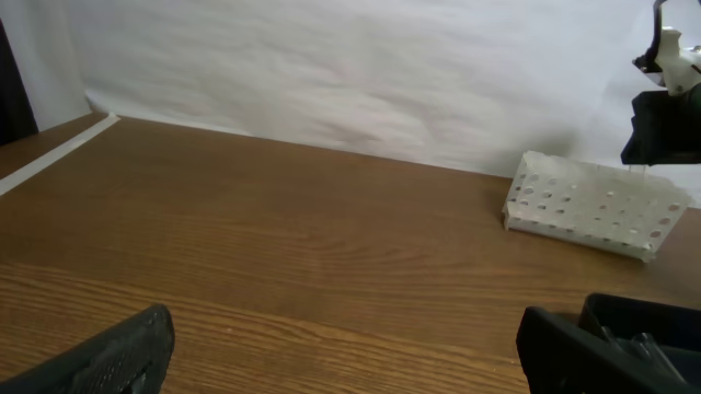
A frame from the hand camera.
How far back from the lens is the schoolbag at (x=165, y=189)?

Not in the image.

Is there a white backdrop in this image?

Yes.

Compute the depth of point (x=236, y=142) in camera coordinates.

619 mm.

